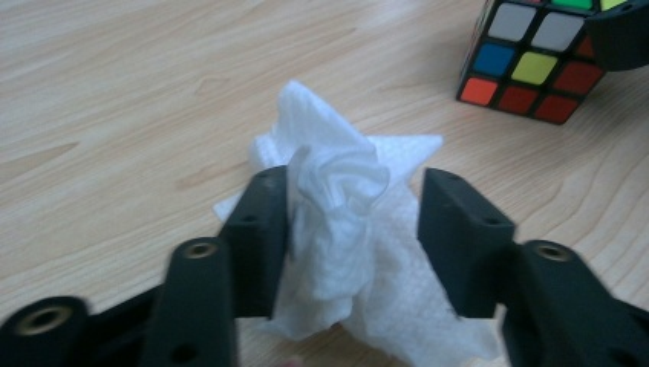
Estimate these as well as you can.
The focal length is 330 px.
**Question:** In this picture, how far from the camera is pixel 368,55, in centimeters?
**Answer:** 20.5 cm

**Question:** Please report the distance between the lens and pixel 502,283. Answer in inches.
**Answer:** 2.8 in

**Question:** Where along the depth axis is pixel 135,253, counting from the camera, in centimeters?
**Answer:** 13.4 cm

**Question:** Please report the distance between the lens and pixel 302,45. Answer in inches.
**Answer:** 8.3 in

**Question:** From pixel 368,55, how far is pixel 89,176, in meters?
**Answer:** 0.165 m

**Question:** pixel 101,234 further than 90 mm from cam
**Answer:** yes

